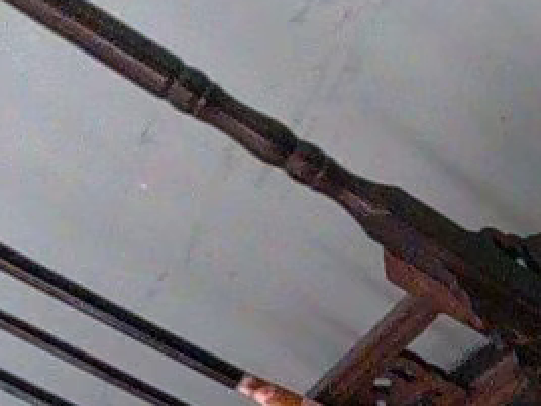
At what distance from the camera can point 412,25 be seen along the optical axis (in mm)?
332

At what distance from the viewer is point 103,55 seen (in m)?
0.239

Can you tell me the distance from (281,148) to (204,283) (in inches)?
10.04

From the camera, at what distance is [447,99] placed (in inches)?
13.80

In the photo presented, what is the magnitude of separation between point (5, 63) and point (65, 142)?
0.160ft

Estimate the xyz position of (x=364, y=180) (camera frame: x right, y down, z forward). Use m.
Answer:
(0.030, -0.007, 0.248)

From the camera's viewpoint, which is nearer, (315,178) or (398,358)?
(315,178)

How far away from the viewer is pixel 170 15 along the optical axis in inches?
14.33

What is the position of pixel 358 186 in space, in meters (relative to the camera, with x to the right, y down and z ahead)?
(0.028, -0.005, 0.247)

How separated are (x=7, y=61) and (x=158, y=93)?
0.646ft

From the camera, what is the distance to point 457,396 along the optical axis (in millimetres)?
298

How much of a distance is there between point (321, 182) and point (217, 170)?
0.181 meters

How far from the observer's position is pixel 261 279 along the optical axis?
47.1cm

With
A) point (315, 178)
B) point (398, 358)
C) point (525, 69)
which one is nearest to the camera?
point (315, 178)

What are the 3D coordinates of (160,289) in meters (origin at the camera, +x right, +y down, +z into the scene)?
(-0.067, 0.055, 0.503)

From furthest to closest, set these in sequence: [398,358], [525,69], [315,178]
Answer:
[525,69], [398,358], [315,178]

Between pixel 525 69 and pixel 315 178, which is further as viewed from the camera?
pixel 525 69

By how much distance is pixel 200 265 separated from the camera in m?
0.477

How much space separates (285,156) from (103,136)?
20.4 cm

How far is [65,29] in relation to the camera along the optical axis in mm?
238

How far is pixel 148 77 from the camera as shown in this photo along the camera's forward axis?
0.787 ft

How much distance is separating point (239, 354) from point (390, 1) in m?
0.279
